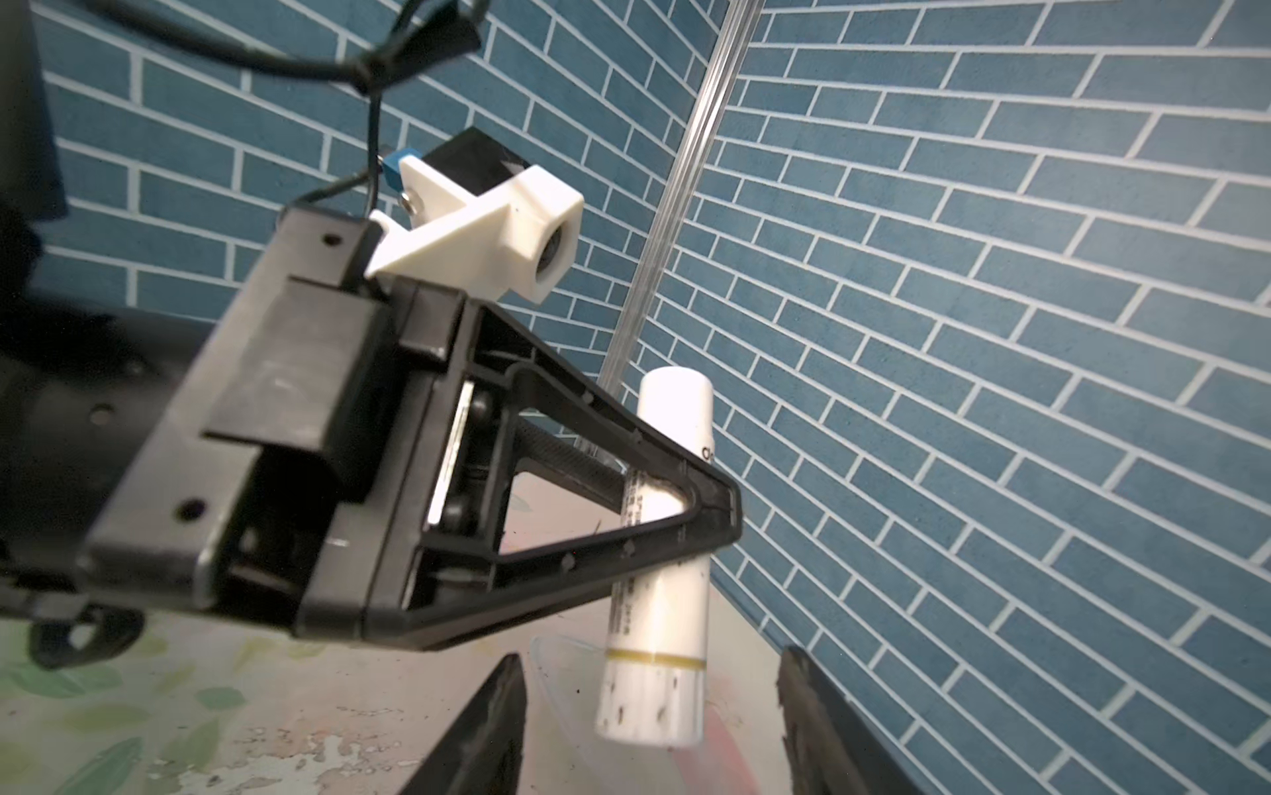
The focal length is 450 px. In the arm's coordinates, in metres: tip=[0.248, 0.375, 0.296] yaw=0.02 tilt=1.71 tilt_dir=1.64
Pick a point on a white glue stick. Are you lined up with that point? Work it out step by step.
White glue stick: pixel (670, 605)
Spot straight below the gripper: (630, 696)
Gap right in the picture ≈ 0.004 m
Gap up in the picture ≈ 0.012 m
Picture right, in the arm's axes = (cos(yaw), sin(yaw)) = (cos(0.02), sin(0.02)) = (1.000, 0.020)
Picture up, in the arm's axes = (-sin(yaw), cos(yaw)) = (-0.020, 1.000)
Move = gap right · picture right + gap up · picture up = 0.004 · (1.000, 0.020) + 0.012 · (-0.020, 1.000) = (0.004, 0.012) m
Goal = tip + move = (0.248, 0.375) + (0.004, 0.012) = (0.252, 0.387) m
Distance to move = √(0.004² + 0.012²) = 0.013 m
Lined up (within 0.02 m)? 0.013 < 0.02, so yes
